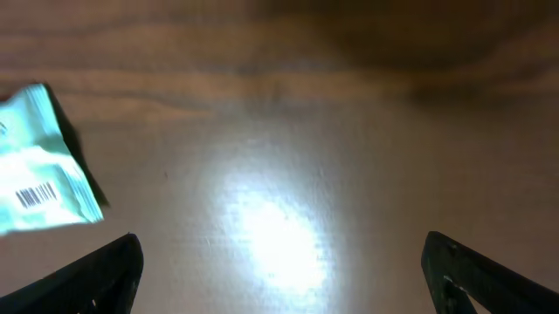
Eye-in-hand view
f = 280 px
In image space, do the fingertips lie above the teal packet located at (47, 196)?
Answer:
No.
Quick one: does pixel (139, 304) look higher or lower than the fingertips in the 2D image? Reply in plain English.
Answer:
In the 2D image, pixel (139, 304) appears lower than the fingertips.
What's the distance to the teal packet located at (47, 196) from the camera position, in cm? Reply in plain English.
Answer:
It's 17.1 cm away.
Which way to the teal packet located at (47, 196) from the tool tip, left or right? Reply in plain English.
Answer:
Left, judging by the image.
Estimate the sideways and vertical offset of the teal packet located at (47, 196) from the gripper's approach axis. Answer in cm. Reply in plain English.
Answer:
It's 14.1 cm to the left and 2.3 cm down in the gripper's frame.
